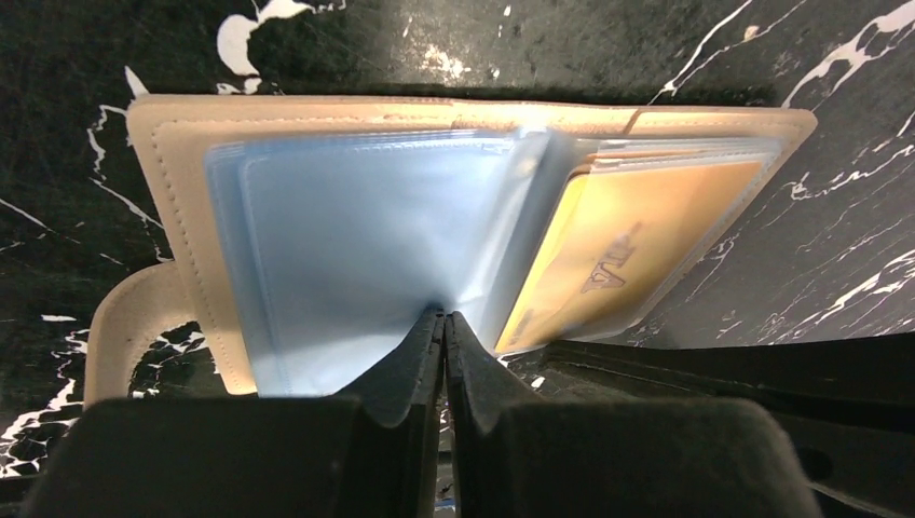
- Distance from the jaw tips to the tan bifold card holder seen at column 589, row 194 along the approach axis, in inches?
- Looks like 0.5 in.
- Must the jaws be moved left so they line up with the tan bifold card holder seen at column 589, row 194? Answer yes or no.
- no
